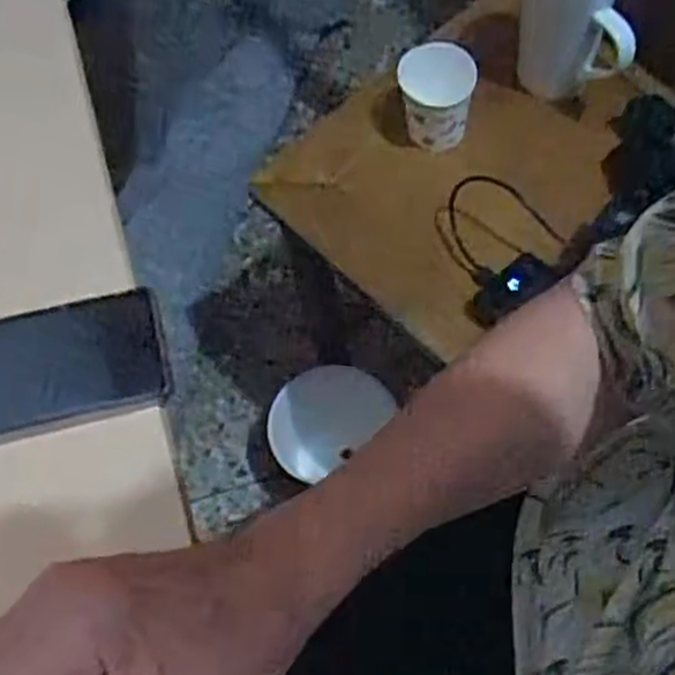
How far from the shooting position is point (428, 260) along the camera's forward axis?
812 millimetres

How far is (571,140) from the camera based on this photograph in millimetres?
879

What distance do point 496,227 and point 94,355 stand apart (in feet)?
1.278

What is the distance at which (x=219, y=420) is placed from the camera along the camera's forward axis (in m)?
1.215

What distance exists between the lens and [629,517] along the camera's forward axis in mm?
442

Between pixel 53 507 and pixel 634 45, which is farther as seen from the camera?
pixel 634 45

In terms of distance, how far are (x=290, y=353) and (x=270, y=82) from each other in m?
0.443

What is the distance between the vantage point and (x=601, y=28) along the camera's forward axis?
2.585ft

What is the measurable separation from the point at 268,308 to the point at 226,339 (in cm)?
7.8

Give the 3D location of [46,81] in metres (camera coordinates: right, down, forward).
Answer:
(-0.243, -0.213, 0.776)

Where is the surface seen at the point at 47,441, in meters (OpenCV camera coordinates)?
(-0.165, 0.061, 0.503)

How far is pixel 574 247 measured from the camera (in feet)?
2.496

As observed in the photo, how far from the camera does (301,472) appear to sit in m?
1.134

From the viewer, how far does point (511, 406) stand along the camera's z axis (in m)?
0.371

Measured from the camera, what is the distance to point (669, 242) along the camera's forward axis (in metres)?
0.364

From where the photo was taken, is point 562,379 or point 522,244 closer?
point 562,379

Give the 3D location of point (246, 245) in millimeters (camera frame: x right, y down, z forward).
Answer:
(-138, -139, 1352)

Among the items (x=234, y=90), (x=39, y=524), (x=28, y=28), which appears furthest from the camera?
(x=234, y=90)

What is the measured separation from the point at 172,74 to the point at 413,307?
0.699m

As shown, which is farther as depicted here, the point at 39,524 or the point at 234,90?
the point at 234,90

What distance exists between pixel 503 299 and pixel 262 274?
2.105 ft

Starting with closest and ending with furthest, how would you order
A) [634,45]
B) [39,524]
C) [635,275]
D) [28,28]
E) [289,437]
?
1. [635,275]
2. [39,524]
3. [28,28]
4. [634,45]
5. [289,437]

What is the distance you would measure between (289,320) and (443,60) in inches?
22.18
